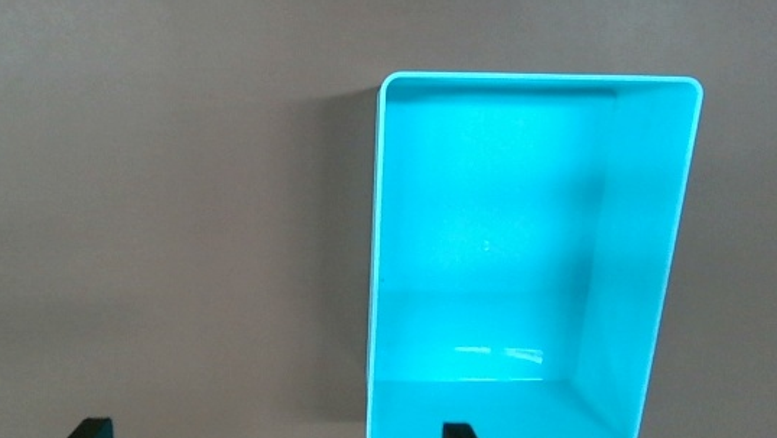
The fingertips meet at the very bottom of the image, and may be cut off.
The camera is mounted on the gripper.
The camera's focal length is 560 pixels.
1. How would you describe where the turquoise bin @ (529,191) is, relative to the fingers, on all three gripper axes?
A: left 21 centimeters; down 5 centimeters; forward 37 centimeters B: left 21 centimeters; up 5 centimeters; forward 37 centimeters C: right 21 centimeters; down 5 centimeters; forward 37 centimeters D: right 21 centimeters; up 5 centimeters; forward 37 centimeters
D
